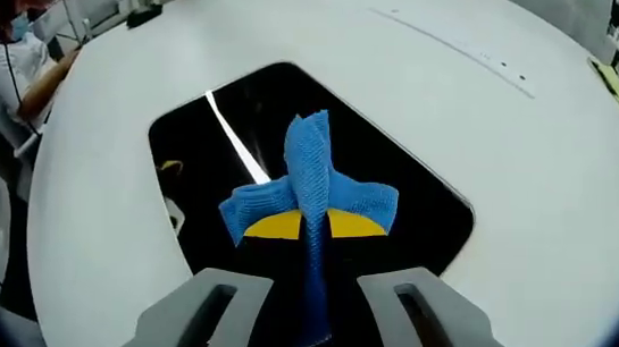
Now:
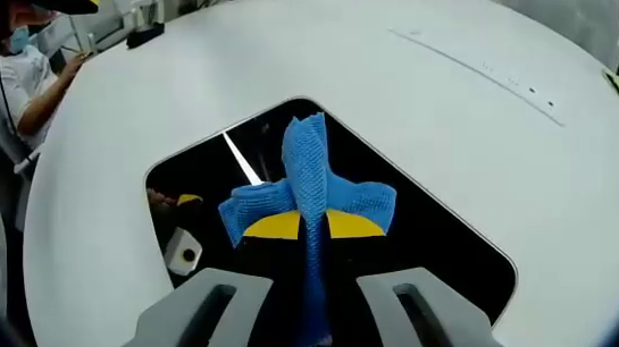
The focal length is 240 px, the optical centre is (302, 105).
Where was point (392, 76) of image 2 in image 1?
[366, 46]
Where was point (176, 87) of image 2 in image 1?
[175, 58]
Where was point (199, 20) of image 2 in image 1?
[195, 2]
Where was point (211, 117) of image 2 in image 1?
[207, 79]
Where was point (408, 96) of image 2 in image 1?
[378, 62]
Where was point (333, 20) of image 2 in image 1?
[319, 0]
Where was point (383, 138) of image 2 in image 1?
[351, 93]
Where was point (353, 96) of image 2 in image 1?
[329, 61]
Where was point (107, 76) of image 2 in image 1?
[109, 53]
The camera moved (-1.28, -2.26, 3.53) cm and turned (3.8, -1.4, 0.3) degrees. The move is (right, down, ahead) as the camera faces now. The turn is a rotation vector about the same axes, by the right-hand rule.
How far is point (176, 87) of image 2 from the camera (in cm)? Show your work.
Match in image 1: (175, 58)
Lens distortion: too large to triangulate
Depth by eye ≈ 26.4 cm
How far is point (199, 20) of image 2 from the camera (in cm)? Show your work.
Match in image 1: (195, 2)
Lens distortion: too large to triangulate
Depth by eye ≈ 49.2 cm
